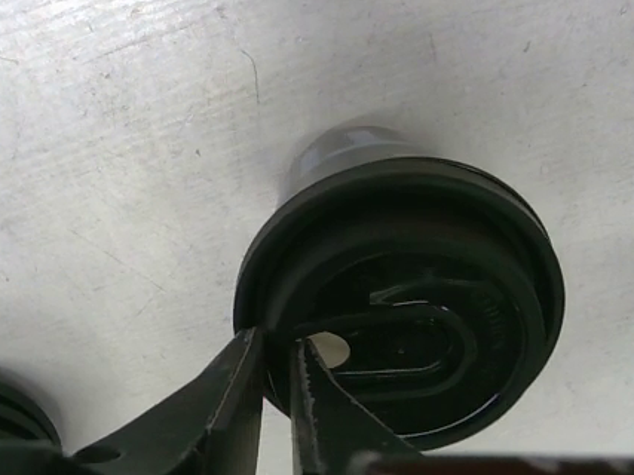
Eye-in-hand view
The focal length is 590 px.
Measure the point at <141, 392> to the point at <23, 132>, straight line. Measure in centimetres. Round it. Answer: 13 centimeters
Which one is less deep in the scene, the point at <141, 392> or the point at <492, 235>? Answer: The point at <492, 235>
the depth at the point at <340, 217>? Measure in centimetres. Round it. Answer: 14 centimeters
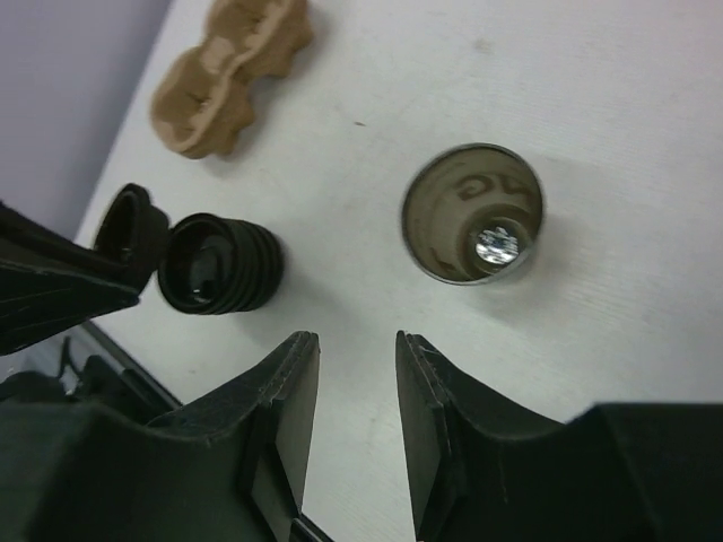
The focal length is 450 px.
Measure the point at <186, 338> to the point at <99, 103>, straight line. Measure in centimetres. Round it. Answer: 40 centimeters
Which one is less deep in the scene, the point at <142, 224> or the point at <186, 338>? Answer: The point at <142, 224>
the depth at the point at <395, 188>? Measure in centimetres. Round it. Answer: 40 centimeters
